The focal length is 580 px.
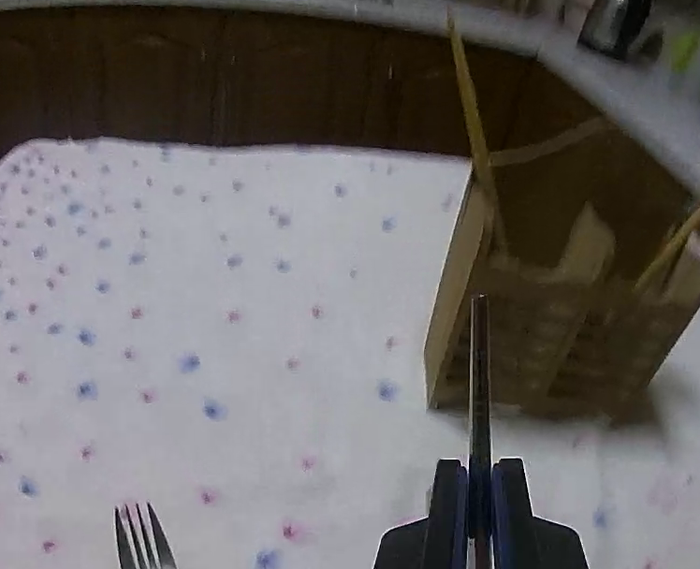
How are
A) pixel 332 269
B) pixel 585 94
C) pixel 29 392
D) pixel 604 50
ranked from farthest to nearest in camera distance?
pixel 604 50, pixel 585 94, pixel 332 269, pixel 29 392

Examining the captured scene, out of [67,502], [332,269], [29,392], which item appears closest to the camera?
[67,502]

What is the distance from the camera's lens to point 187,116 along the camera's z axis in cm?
122.7

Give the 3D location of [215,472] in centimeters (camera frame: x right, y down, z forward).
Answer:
(-8.5, 11.0, 33.1)

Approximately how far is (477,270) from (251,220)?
0.299 metres

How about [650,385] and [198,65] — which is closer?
[650,385]

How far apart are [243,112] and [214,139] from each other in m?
0.091

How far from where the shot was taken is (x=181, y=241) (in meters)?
0.512

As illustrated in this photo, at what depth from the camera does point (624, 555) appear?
0.298 m

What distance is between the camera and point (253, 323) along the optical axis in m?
0.439

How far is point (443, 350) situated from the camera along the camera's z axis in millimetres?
357

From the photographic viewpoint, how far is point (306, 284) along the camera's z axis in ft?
1.574

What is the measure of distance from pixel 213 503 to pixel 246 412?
7.2 centimetres

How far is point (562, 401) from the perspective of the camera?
1.214ft

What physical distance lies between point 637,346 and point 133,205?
1.551ft

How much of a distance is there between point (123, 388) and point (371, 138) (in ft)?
3.444

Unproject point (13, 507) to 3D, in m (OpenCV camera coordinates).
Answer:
(-0.212, 0.125, 0.289)

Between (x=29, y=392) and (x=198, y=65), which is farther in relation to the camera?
(x=198, y=65)

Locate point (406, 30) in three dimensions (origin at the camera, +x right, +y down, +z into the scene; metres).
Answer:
(0.100, -0.555, 1.175)

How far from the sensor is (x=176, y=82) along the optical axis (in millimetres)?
1180

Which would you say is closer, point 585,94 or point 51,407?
point 51,407

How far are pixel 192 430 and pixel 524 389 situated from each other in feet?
0.715

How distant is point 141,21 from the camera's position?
109.3 cm
